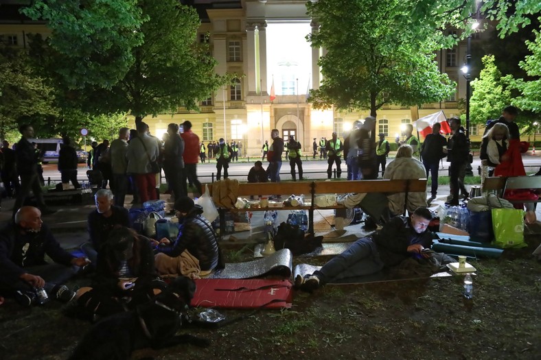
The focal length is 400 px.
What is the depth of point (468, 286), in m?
4.363
